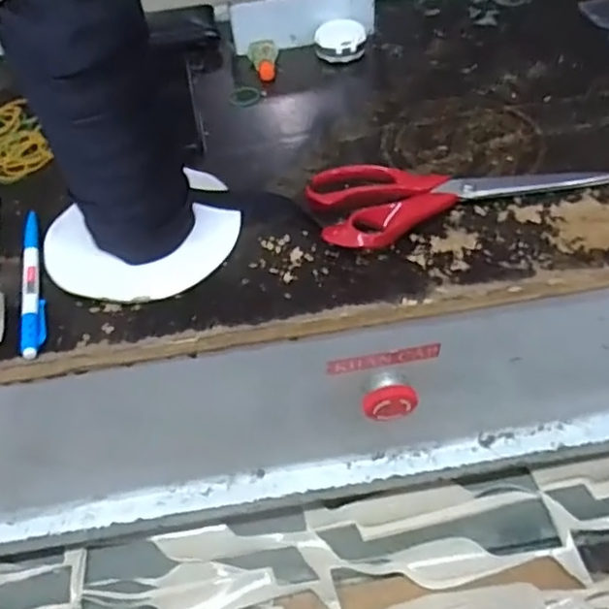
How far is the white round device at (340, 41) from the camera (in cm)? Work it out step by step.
Edges: (314, 41), (366, 41)
Actual size across the line of sight ≈ 4.8 cm
Size in pixels = 366 - 314 = 52 px
Focal length ≈ 640 px
Depth = focal length * actual size / size in pixels = 640 * 4.8 / 52 = 59.1 cm
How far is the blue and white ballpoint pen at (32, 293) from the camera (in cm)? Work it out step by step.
Edges: (32, 210), (31, 359)
Actual size across the line of sight ≈ 10.0 cm
Size in pixels = sqrt((32 - 31)^2 + (359 - 210)^2) = 149 px
Depth = focal length * actual size / size in pixels = 640 * 10.0 / 149 = 43.0 cm
